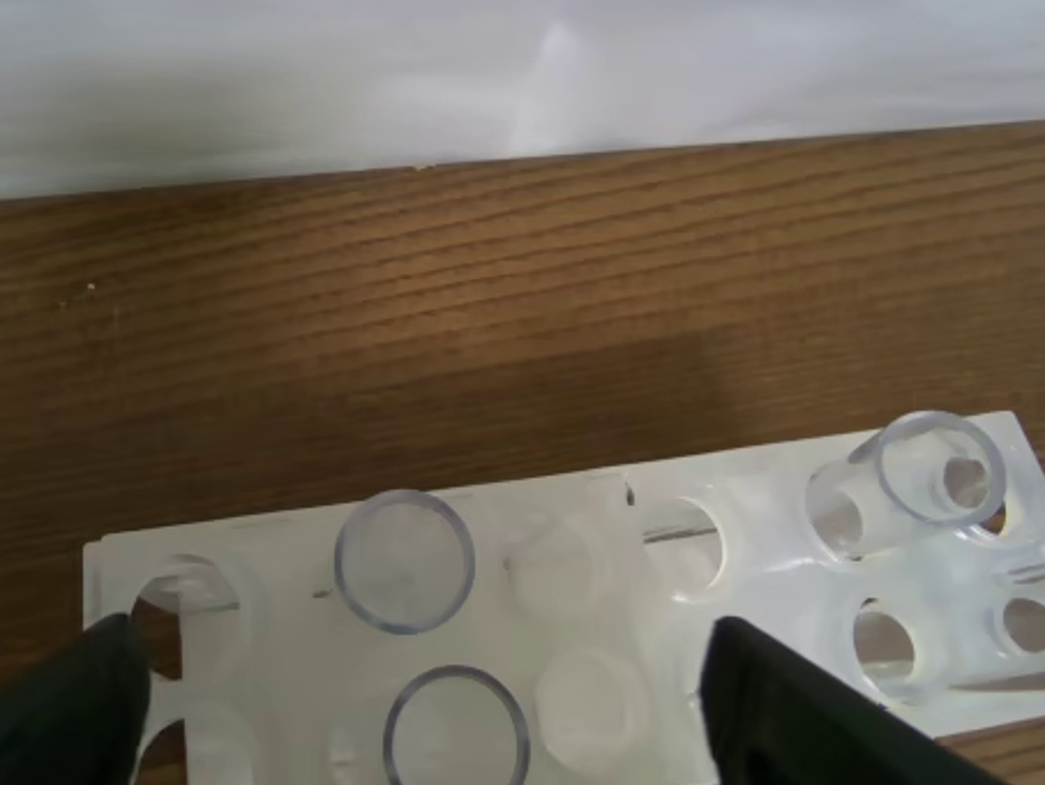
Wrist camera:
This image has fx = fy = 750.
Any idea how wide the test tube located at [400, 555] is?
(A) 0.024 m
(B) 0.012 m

(A)

